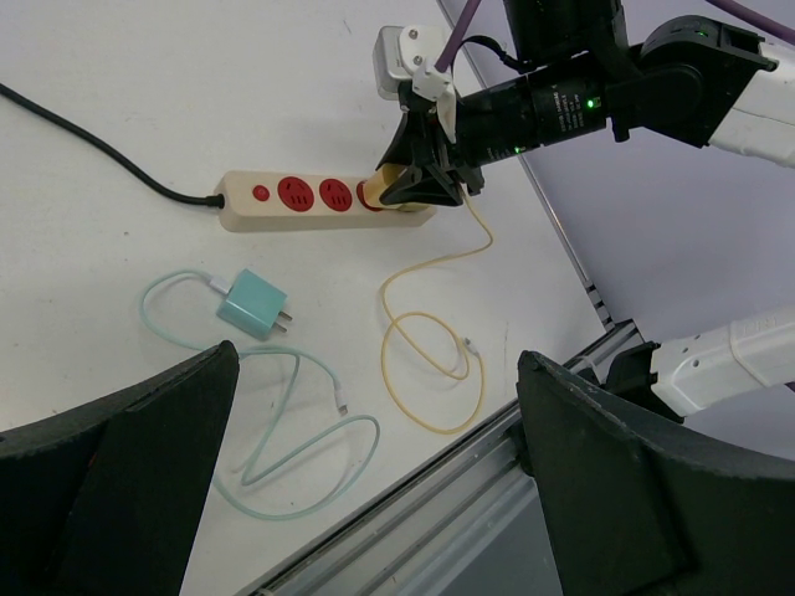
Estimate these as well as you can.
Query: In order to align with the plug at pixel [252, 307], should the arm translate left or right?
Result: left
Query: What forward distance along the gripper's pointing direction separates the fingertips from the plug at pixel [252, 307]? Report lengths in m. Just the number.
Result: 0.164
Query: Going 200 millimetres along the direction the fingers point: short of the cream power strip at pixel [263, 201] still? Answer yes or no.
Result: Yes.
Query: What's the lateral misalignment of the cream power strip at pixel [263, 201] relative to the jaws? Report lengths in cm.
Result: 11.5 left
